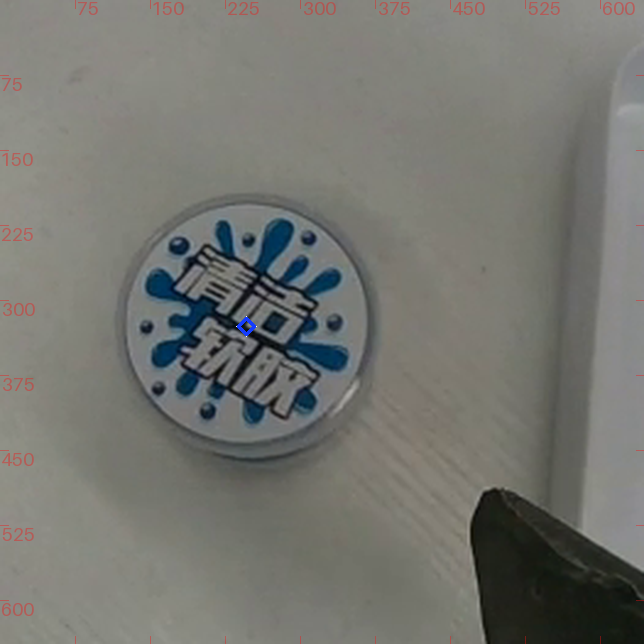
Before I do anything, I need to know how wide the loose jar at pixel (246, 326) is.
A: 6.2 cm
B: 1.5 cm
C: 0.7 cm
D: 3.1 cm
A
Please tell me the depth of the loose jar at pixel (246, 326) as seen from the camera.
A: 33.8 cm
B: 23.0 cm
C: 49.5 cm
B
